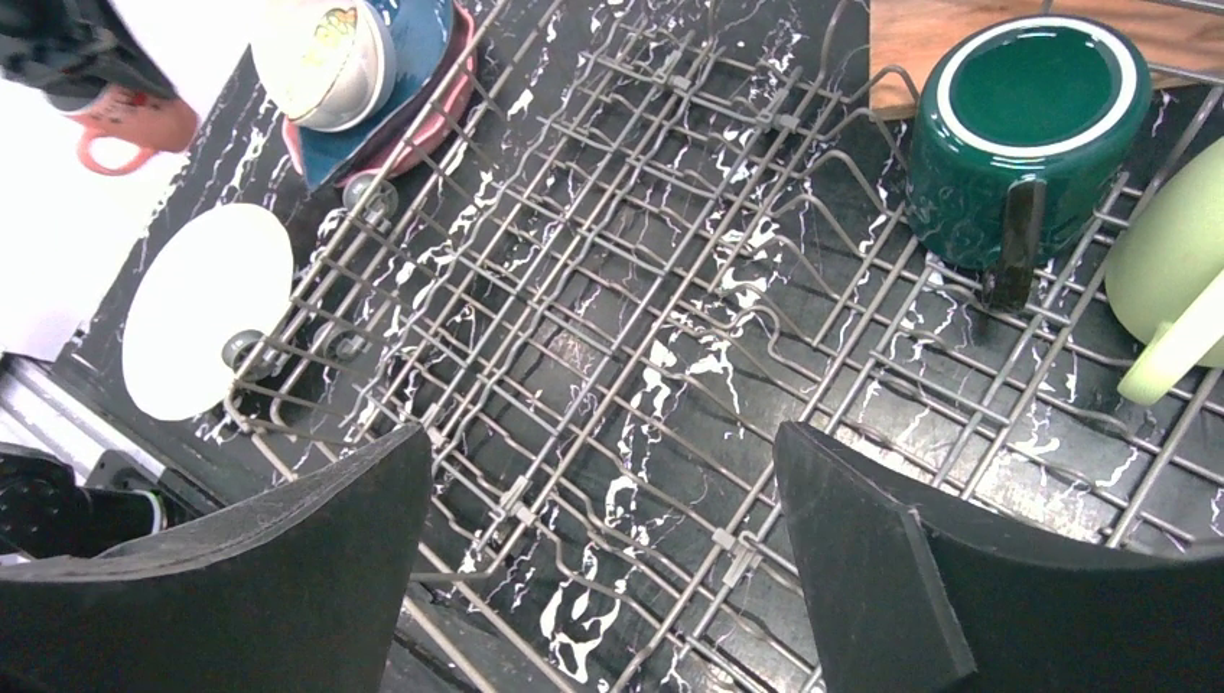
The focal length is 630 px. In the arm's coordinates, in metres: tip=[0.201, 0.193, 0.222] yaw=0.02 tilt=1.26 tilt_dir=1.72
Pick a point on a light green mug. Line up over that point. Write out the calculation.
Light green mug: pixel (1166, 256)
Spot straight below the gripper: (754, 518)
Offset right in the picture ≈ 0.183 m
Offset up in the picture ≈ 0.087 m
Picture right, in the arm's axes = (cos(yaw), sin(yaw)) = (cos(0.02), sin(0.02)) = (1.000, 0.020)
Picture up, in the arm's axes = (-sin(yaw), cos(yaw)) = (-0.020, 1.000)
Move = offset right * picture right + offset up * picture up = 0.183 * (1.000, 0.020) + 0.087 * (-0.020, 1.000) = (0.181, 0.091) m
Goal = tip + move = (0.201, 0.193) + (0.181, 0.091) = (0.382, 0.284) m
Length of the move = sqrt(0.181^2 + 0.091^2) = 0.203 m
Lined up already (within 0.02 m)? 0.203 >= 0.02, so no
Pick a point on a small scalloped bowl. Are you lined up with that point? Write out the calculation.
Small scalloped bowl: pixel (456, 90)
Spot straight below the gripper: (754, 518)
Offset right in the picture ≈ -0.194 m
Offset up in the picture ≈ 0.327 m
Picture right, in the arm's axes = (cos(yaw), sin(yaw)) = (cos(0.02), sin(0.02)) = (1.000, 0.020)
Picture up, in the arm's axes = (-sin(yaw), cos(yaw)) = (-0.020, 1.000)
Move = offset right * picture right + offset up * picture up = -0.194 * (1.000, 0.020) + 0.327 * (-0.020, 1.000) = (-0.201, 0.323) m
Goal = tip + move = (0.201, 0.193) + (-0.201, 0.323) = (0.000, 0.516) m
Length of the move = sqrt((-0.201)^2 + 0.323^2) = 0.380 m
Lined up (within 0.02 m)? 0.380 >= 0.02, so no
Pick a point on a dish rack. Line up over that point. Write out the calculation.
Dish rack: pixel (627, 292)
Spot straight below the gripper: (754, 518)
Offset right in the picture ≈ -0.066 m
Offset up in the picture ≈ 0.140 m
Picture right, in the arm's axes = (cos(yaw), sin(yaw)) = (cos(0.02), sin(0.02)) = (1.000, 0.020)
Picture up, in the arm's axes = (-sin(yaw), cos(yaw)) = (-0.020, 1.000)
Move = offset right * picture right + offset up * picture up = -0.066 * (1.000, 0.020) + 0.140 * (-0.020, 1.000) = (-0.069, 0.139) m
Goal = tip + move = (0.201, 0.193) + (-0.069, 0.139) = (0.132, 0.332) m
Length of the move = sqrt((-0.069)^2 + 0.139^2) = 0.155 m
Lined up already (within 0.02 m)? 0.155 >= 0.02, so no
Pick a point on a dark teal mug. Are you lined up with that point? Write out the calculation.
Dark teal mug: pixel (1038, 87)
Spot straight below the gripper: (754, 518)
Offset right in the picture ≈ 0.147 m
Offset up in the picture ≈ 0.157 m
Picture right, in the arm's axes = (cos(yaw), sin(yaw)) = (cos(0.02), sin(0.02)) = (1.000, 0.020)
Picture up, in the arm's axes = (-sin(yaw), cos(yaw)) = (-0.020, 1.000)
Move = offset right * picture right + offset up * picture up = 0.147 * (1.000, 0.020) + 0.157 * (-0.020, 1.000) = (0.144, 0.160) m
Goal = tip + move = (0.201, 0.193) + (0.144, 0.160) = (0.345, 0.353) m
Length of the move = sqrt(0.144^2 + 0.160^2) = 0.215 m
Lined up (within 0.02 m)? 0.215 >= 0.02, so no
